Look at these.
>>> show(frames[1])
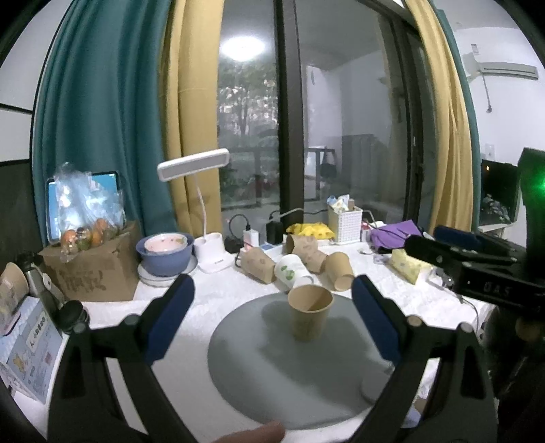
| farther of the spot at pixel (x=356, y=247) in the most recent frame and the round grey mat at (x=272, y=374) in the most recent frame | the spot at pixel (x=356, y=247) in the most recent frame |
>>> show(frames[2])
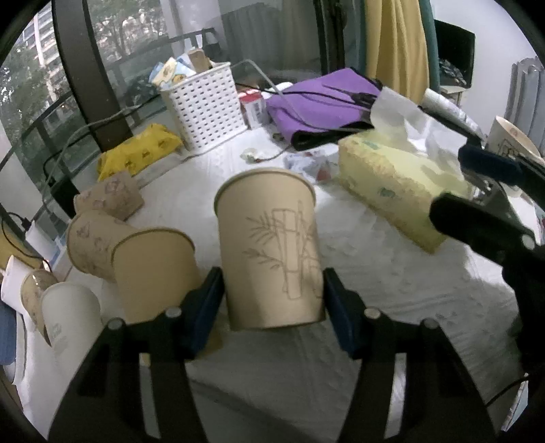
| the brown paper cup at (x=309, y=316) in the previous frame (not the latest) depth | 10.9 inches |
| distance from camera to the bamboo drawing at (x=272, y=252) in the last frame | 3.8 inches |
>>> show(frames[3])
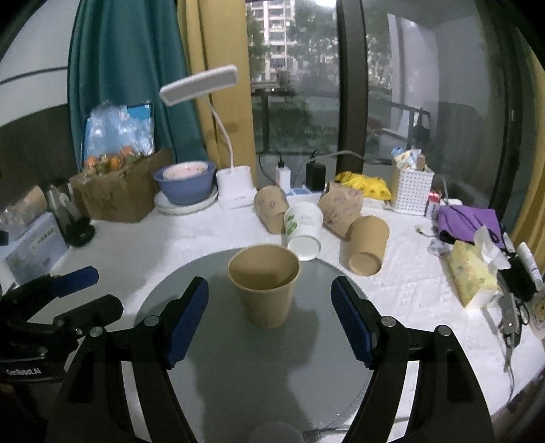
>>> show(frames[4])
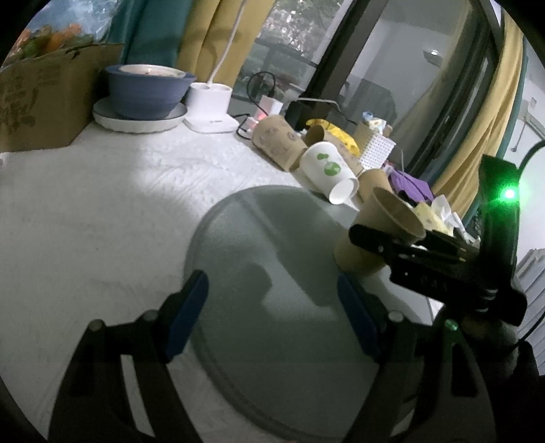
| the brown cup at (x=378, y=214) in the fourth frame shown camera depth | 6.2 inches |
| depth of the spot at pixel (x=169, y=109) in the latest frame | 10.8 inches |
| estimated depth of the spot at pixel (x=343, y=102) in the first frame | 30.5 inches |
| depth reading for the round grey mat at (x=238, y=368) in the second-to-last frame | 7.2 inches |
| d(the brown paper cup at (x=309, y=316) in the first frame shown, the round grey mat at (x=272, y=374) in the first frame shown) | 4.2 inches |
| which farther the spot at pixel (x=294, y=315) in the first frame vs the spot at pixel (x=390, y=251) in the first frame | the spot at pixel (x=390, y=251) in the first frame |
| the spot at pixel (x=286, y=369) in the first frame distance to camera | 9.9 inches |
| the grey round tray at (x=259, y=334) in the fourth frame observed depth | 5.0 inches |
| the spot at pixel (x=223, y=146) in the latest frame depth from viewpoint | 12.4 inches |
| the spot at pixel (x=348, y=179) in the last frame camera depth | 10.9 inches |
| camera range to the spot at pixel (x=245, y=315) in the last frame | 5.2 inches |
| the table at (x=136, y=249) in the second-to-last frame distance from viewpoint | 14.2 inches |
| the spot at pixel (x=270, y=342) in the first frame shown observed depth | 12.2 inches |
